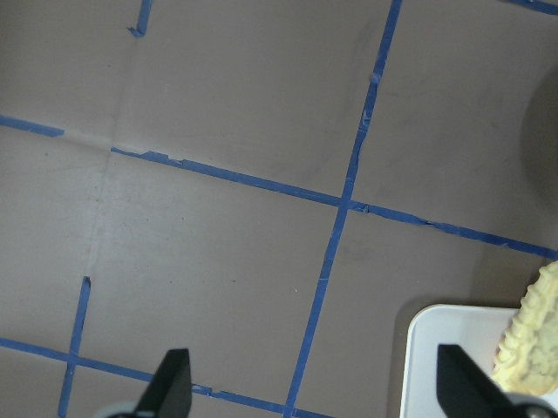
distance camera to the spot at (66, 152) = 0.423 m
distance camera to the spot at (459, 156) = 0.419 m
distance camera to the spot at (198, 314) = 0.439 m
distance camera to the spot at (351, 376) = 0.444 m
distance camera to the spot at (373, 198) = 0.424 m
distance camera to the spot at (254, 60) = 0.411 m
